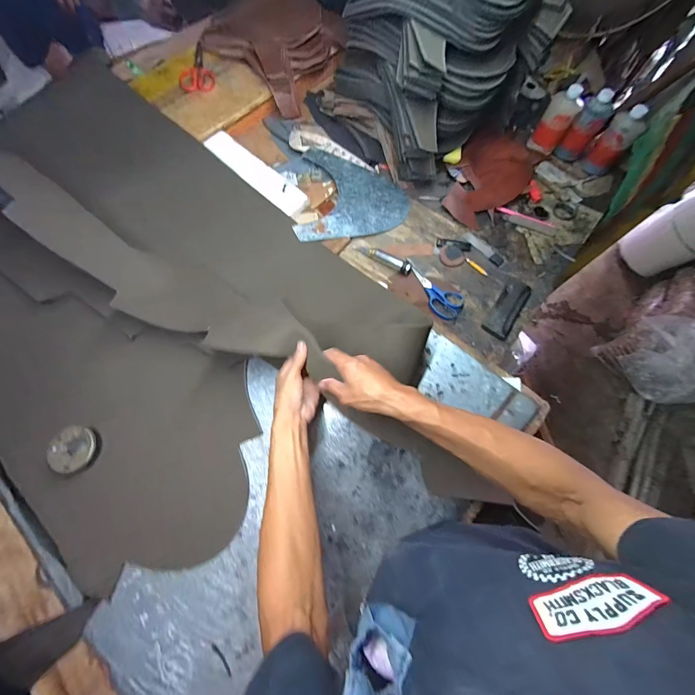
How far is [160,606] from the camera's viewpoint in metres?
0.481

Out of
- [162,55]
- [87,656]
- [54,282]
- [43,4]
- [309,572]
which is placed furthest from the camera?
[43,4]

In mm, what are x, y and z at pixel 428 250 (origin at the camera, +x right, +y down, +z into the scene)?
(193, -232, 745)

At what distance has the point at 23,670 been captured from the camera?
43.9cm

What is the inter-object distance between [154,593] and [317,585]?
316 millimetres

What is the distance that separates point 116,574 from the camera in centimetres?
49.4

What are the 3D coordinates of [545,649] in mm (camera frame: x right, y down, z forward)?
(130, 198, 204)

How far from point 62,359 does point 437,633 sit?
0.726 metres

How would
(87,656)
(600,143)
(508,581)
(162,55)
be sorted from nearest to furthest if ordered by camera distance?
(508,581)
(87,656)
(600,143)
(162,55)

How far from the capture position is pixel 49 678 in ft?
1.453

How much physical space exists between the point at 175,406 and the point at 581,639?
64.8 cm

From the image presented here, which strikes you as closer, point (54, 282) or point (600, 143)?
point (54, 282)

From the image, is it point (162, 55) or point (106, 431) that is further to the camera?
point (162, 55)

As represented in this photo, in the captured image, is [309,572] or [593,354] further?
[593,354]

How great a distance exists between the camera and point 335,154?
2.711 feet

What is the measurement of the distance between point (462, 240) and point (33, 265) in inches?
35.35

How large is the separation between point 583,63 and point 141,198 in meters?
1.221

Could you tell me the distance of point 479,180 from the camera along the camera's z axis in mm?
816

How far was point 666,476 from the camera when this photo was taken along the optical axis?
127.6 centimetres

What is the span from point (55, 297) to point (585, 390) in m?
1.911

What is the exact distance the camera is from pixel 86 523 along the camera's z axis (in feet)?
1.683

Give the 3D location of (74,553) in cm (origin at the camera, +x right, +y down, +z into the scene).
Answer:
(-43.3, 32.7, 49.5)

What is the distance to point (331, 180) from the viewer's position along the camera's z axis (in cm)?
81.2
